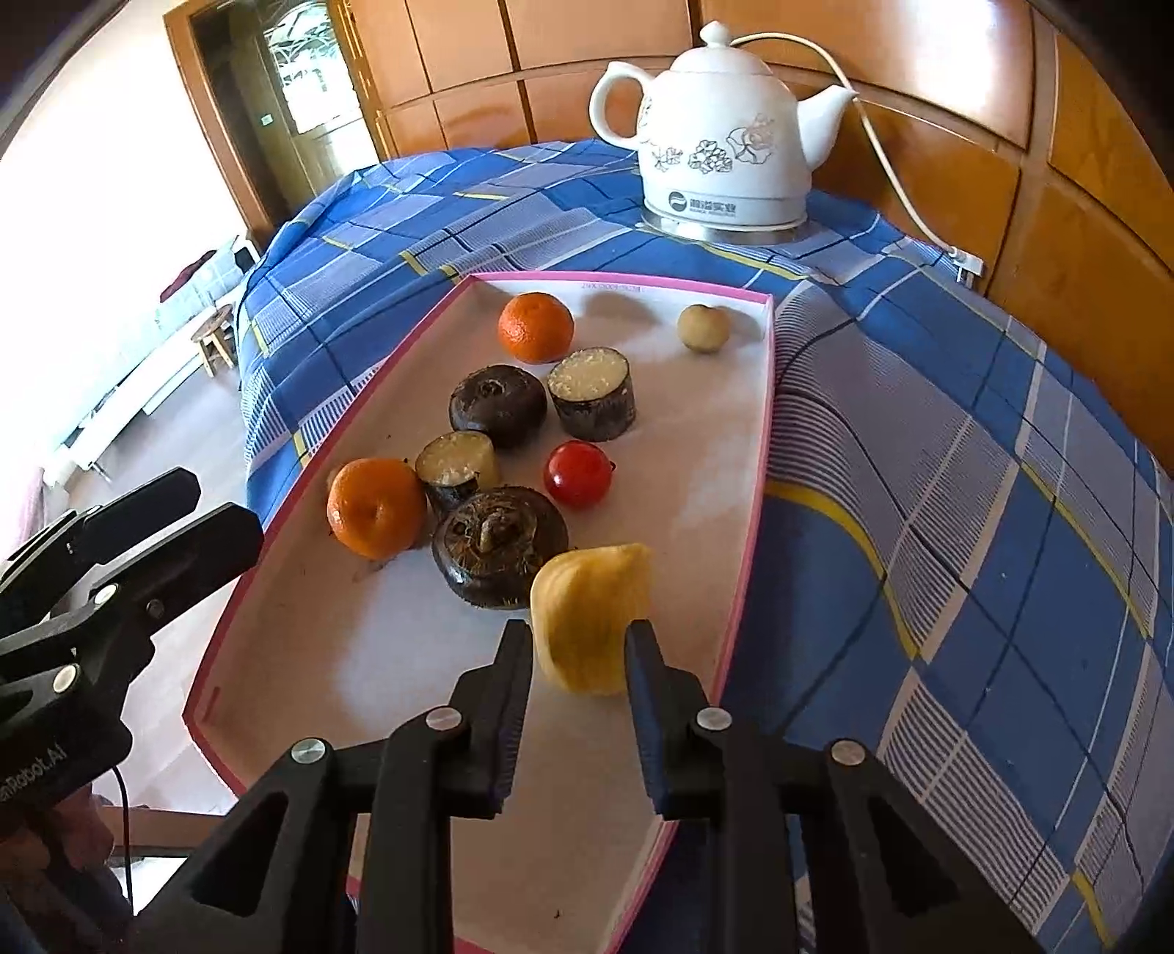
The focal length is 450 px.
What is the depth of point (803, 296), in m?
0.227
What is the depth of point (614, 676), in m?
0.128
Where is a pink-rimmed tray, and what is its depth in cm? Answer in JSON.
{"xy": [328, 643], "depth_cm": 16.5}
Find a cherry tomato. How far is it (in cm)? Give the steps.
Position in the image: (577, 475)
Endpoints: (546, 461), (609, 486)
Size in pixels = sqrt((609 - 546)^2 + (486 - 461)^2) = 68 px
Physical size: about 2.5 cm
Depth = focal length * physical size / size in pixels = 450 * 2.5 / 68 = 16.5 cm
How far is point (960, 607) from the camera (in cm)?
13.7
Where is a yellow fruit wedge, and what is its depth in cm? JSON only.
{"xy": [585, 597], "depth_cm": 12.3}
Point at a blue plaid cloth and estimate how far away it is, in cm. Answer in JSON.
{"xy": [963, 577], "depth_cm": 14.3}
